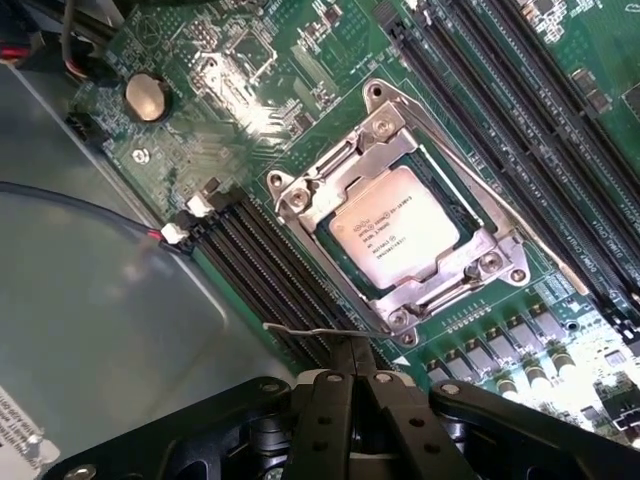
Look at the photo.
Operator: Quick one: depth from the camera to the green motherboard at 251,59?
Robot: 164 mm
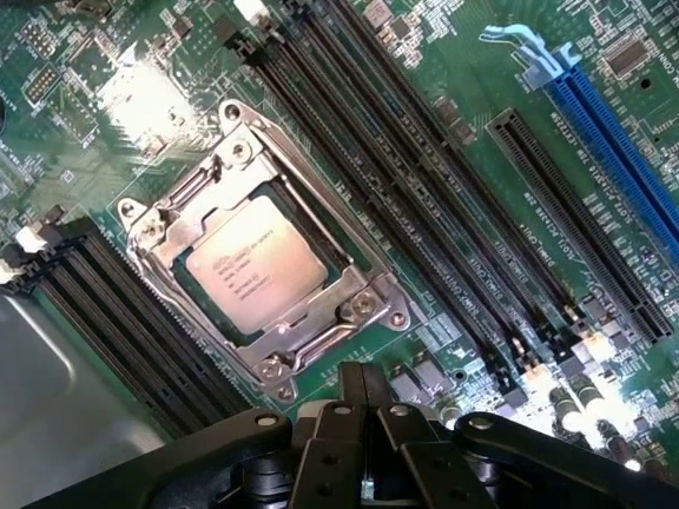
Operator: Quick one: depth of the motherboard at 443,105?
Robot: 152 mm
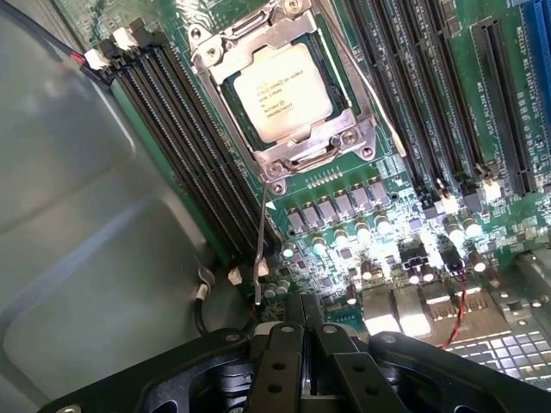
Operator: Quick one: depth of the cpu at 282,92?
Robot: 175 mm
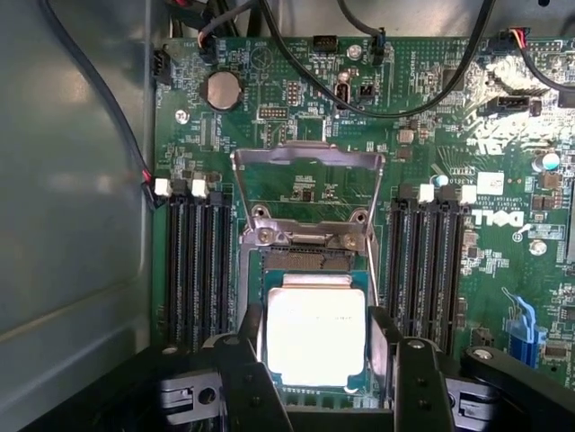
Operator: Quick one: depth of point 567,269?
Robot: 185 mm
